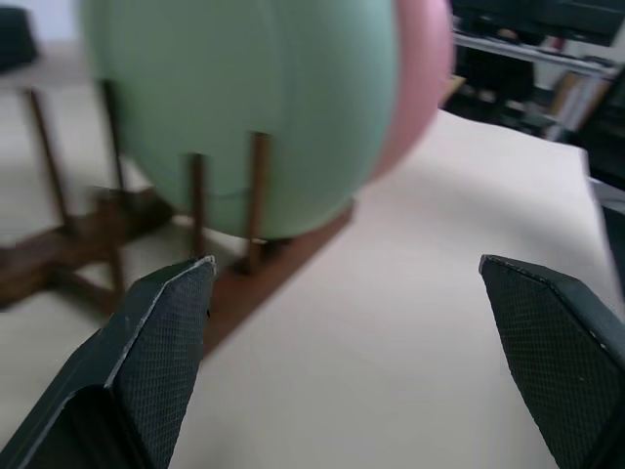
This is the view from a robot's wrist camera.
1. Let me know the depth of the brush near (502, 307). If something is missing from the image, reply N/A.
N/A
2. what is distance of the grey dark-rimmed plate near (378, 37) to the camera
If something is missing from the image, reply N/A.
N/A
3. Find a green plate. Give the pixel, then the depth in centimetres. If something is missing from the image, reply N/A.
(244, 108), 17.8cm
